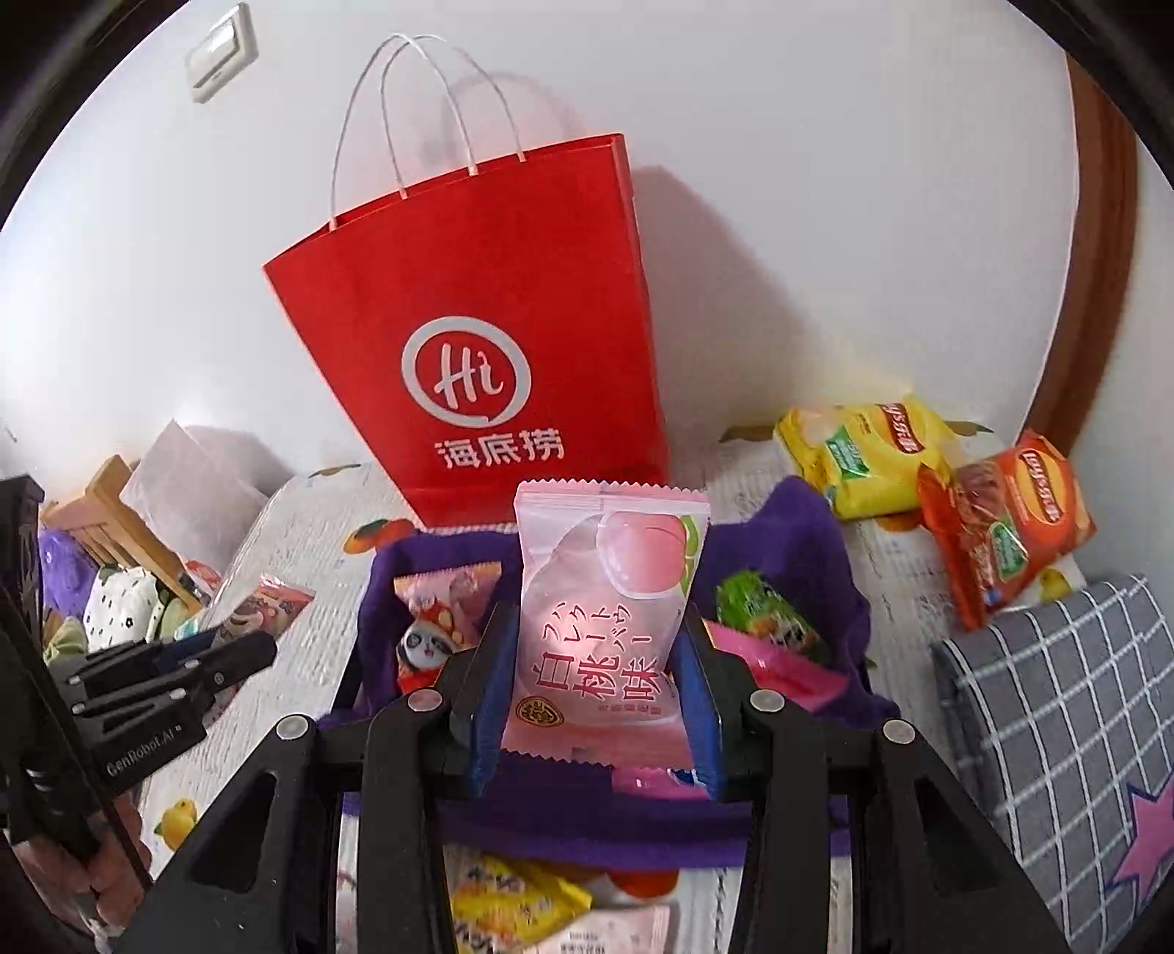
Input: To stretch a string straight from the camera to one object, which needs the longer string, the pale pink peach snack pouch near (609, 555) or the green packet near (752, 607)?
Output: the green packet
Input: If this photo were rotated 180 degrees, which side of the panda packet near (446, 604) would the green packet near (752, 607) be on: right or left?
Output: left
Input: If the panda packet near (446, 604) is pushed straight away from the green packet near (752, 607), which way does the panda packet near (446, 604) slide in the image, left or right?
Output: left
